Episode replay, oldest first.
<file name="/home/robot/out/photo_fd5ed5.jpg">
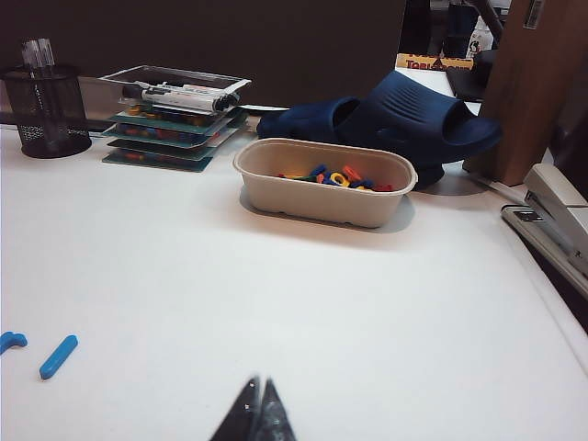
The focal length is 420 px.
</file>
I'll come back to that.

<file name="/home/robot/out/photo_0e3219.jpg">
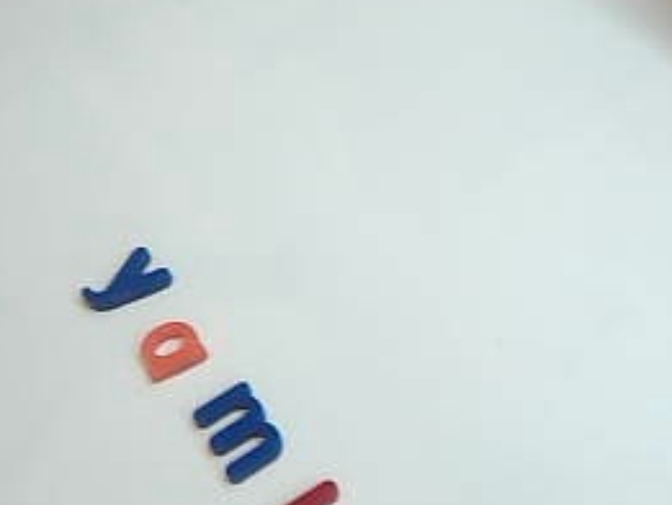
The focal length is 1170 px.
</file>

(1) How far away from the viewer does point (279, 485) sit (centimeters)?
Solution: 42.3 cm
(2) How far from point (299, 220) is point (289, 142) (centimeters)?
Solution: 4.4 cm
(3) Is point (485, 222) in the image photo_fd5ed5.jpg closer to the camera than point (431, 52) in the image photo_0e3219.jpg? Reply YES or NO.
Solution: YES
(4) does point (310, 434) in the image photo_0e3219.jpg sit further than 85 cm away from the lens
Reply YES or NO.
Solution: NO
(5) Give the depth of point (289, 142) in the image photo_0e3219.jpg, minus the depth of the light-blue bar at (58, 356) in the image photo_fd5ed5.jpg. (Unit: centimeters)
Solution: 25.2 cm
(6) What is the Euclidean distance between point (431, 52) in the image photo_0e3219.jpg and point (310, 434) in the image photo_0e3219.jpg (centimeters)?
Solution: 19.6 cm
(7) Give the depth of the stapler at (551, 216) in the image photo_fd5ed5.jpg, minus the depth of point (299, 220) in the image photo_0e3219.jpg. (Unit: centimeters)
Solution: -8.8 cm
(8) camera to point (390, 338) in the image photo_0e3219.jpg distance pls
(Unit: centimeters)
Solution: 45.0 cm
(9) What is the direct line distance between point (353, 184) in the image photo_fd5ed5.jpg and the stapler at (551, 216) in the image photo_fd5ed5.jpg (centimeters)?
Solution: 19.6 cm
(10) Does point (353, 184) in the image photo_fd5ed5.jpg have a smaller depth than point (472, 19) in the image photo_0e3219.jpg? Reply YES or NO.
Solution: YES
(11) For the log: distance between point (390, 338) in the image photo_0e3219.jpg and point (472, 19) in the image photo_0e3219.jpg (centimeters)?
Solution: 17.6 cm
